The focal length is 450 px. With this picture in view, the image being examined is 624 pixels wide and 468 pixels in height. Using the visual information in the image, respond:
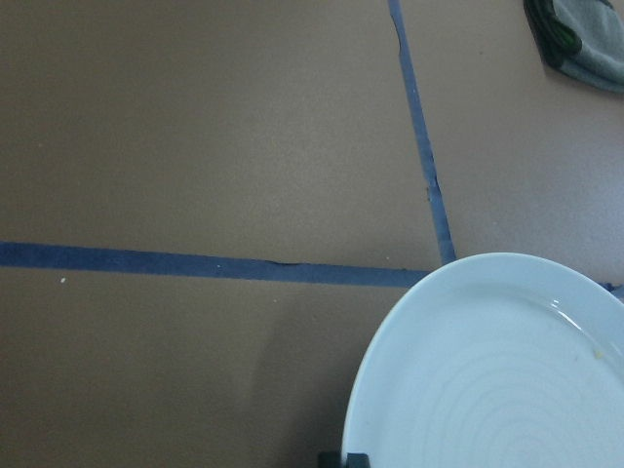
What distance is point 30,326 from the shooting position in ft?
0.53

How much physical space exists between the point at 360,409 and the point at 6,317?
133 mm

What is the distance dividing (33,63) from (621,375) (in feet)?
1.03

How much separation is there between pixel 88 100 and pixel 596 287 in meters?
0.25

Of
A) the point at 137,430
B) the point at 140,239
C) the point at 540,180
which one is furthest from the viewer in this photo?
the point at 540,180

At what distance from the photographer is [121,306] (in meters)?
0.17

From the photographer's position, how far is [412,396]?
0.19 meters

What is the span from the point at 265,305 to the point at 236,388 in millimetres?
36

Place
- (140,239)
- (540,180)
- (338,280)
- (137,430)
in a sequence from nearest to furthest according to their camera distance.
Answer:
(137,430), (140,239), (338,280), (540,180)

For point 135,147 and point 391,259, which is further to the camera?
point 391,259

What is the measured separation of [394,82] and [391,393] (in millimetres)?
193

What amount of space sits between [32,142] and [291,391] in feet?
0.49

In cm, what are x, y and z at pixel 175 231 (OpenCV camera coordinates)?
(-5.9, -0.2, 19.5)

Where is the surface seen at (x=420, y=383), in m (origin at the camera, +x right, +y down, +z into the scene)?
(0.045, 0.061, 0.189)

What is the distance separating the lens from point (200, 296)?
0.615 ft

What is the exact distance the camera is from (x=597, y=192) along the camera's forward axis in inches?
12.65

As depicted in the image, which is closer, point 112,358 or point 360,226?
point 112,358

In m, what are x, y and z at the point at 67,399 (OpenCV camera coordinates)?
(-0.085, 0.056, 0.157)

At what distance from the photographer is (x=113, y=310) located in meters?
0.17

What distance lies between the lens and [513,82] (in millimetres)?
336

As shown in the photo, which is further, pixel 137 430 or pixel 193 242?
pixel 193 242

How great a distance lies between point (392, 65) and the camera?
0.29m

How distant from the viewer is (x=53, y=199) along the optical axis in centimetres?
18.1
